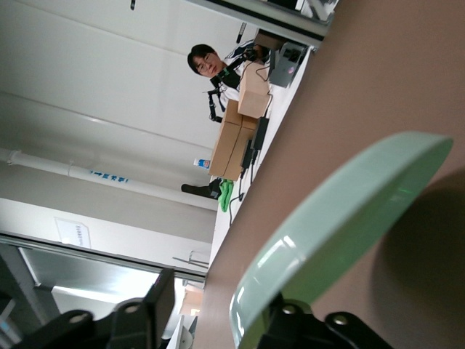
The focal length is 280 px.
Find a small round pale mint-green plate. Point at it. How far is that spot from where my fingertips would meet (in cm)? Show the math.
Where the fingertips would meet: pixel (217, 284), depth ≈ 16.4 cm
Small round pale mint-green plate: pixel (362, 199), depth ≈ 13.0 cm
Forward = object depth - fingertip depth = 13.0 - 16.4 = -3.4 cm
Right of the fingertips ≈ 6.9 cm
Down from the fingertips ≈ -5.2 cm
Straight-line distance = sqrt(forward^2 + right^2 + down^2) = sqrt((-3.4)^2 + 6.9^2 + (-5.2)^2) = 9.3 cm
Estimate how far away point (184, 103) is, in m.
2.594
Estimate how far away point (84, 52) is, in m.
2.391
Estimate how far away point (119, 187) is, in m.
3.051
